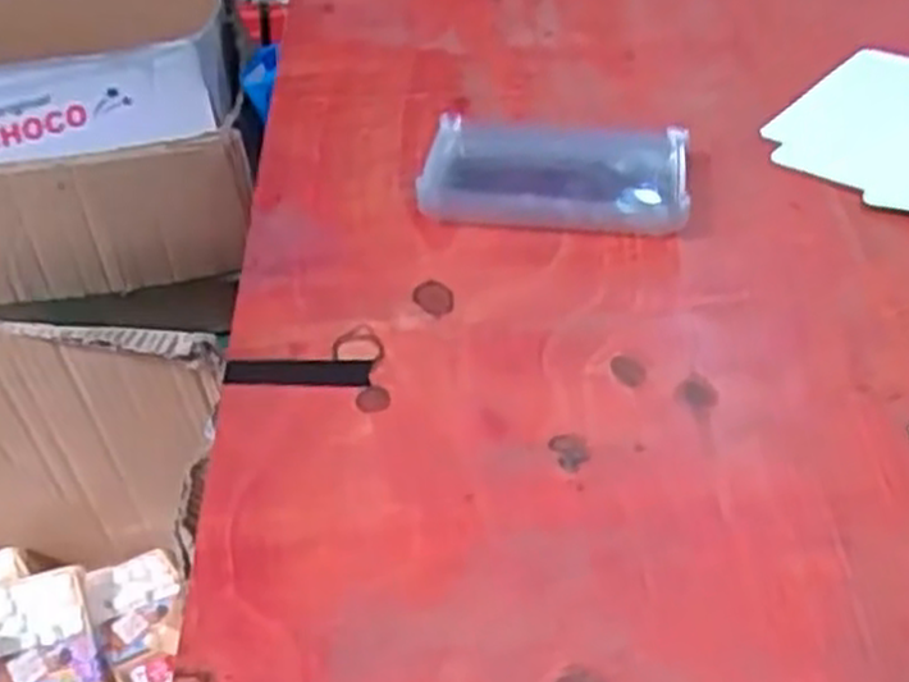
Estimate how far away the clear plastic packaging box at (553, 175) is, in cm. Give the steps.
Opposite edges: (416, 177), (690, 192)
Real size ≈ 15.0 cm
Size in pixels = √((690 - 416)² + (192 - 177)²) = 274 px
Focal length ≈ 990 px
Distance = focal length × real size / size in pixels = 990 × 15.0 / 274 = 54.2 cm
